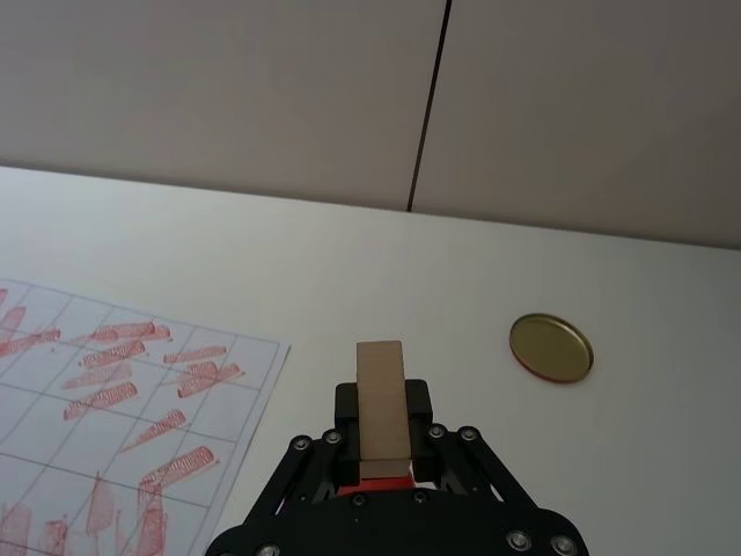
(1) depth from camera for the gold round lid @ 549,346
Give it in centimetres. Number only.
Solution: 36.7
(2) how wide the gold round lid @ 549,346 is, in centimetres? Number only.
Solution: 6.6
